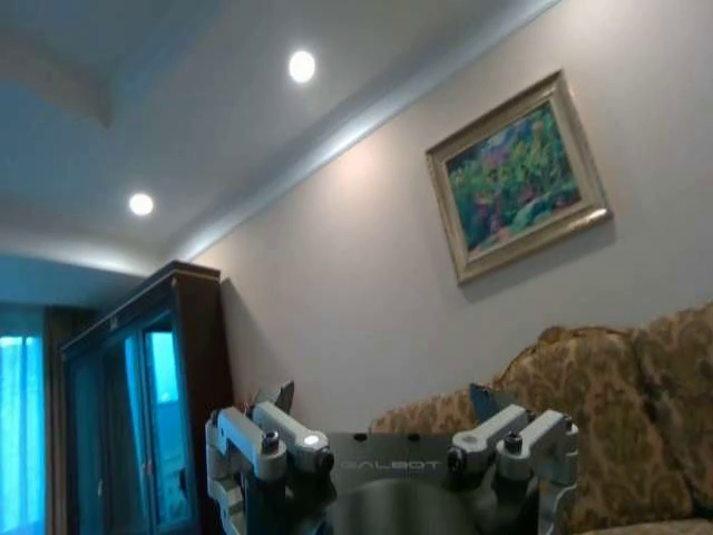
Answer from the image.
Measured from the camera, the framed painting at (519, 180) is 1.97 m away.
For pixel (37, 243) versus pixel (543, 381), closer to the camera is pixel (543, 381).
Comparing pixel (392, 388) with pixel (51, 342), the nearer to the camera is pixel (392, 388).
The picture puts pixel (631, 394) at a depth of 1.42 m.
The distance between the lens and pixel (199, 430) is 2.38 m.
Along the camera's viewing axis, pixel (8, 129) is 2.04 m out.
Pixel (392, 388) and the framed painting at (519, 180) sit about 1.14 m from each other.
